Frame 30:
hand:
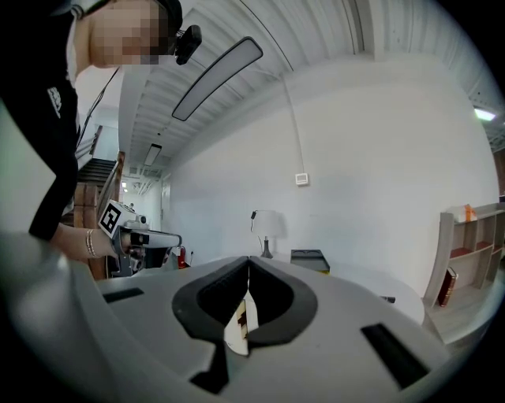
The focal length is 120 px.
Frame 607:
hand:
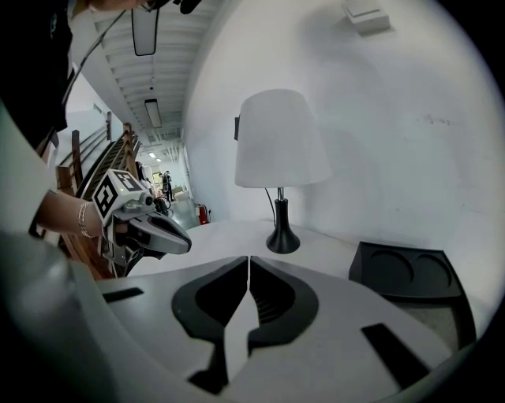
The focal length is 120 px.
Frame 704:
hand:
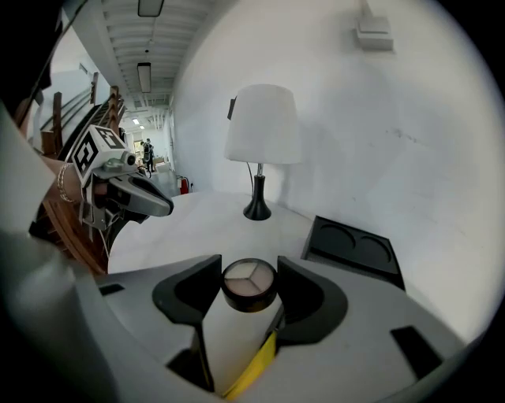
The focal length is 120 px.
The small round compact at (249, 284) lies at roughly 8.6 cm from the camera.
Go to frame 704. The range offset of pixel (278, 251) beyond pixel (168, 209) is 11.4 cm.
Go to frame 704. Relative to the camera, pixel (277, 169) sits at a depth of 44.5 cm.
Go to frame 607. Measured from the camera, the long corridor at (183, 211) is 313.5 cm away.
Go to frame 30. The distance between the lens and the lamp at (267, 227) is 78.9 cm.
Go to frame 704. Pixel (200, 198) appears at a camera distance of 50.7 cm.
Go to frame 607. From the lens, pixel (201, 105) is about 97.0 cm away.
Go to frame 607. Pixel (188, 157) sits 229.1 cm from the camera.
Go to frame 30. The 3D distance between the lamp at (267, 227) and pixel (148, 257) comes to 68.3 cm.
